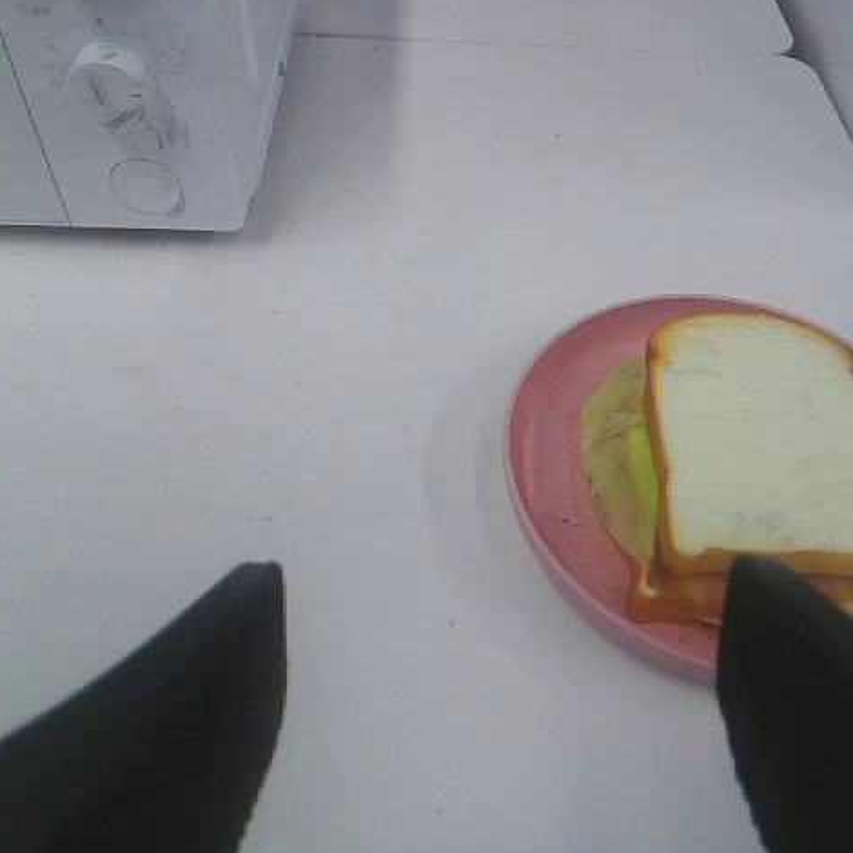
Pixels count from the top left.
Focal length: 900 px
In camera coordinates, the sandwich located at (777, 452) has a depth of 383 millimeters.
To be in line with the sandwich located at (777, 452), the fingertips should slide 120 millimeters to the right.
